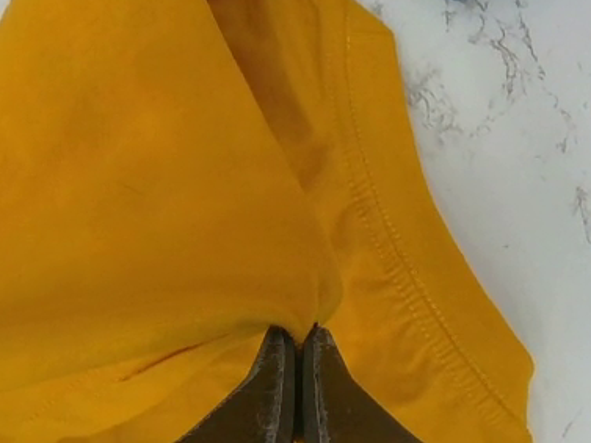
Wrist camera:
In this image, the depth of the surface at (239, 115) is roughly 19.6 cm.
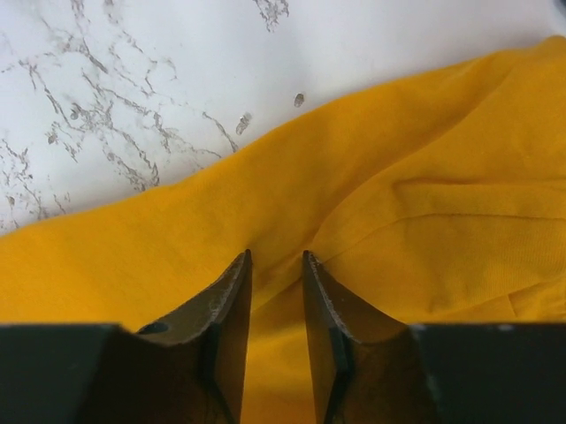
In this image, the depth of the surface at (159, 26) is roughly 15.2 cm.
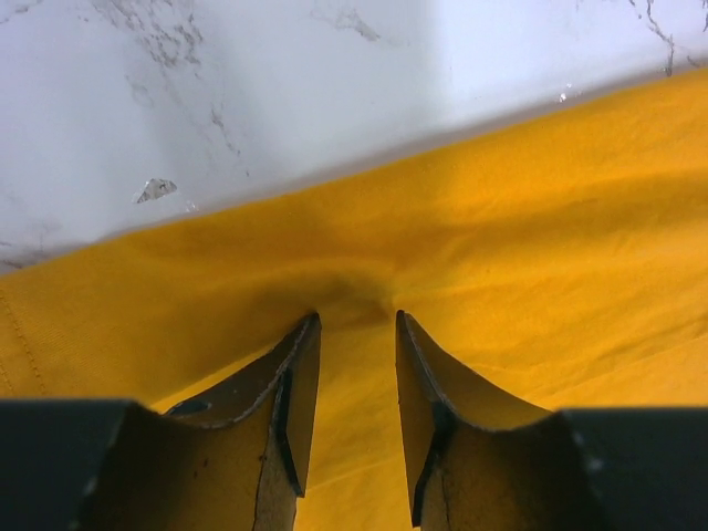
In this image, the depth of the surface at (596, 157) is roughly 15.0 cm.
